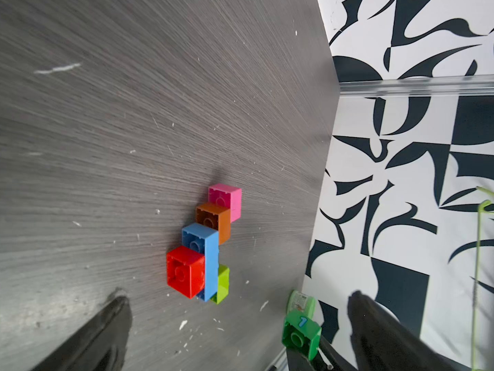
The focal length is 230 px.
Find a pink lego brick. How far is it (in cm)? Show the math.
Position in the image: (225, 194)
Edge pixels: (209, 202), (241, 203)
Size in pixels = sqrt((241 - 209)^2 + (203 - 202)^2) = 32 px
True size ≈ 3.5 cm
Distance = focal length * true size / size in pixels = 230 * 3.5 / 32 = 25.2 cm
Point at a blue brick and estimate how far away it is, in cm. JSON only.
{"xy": [200, 237], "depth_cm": 21.2}
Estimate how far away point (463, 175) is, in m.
0.584
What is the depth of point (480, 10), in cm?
44.1
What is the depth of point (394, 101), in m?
0.700
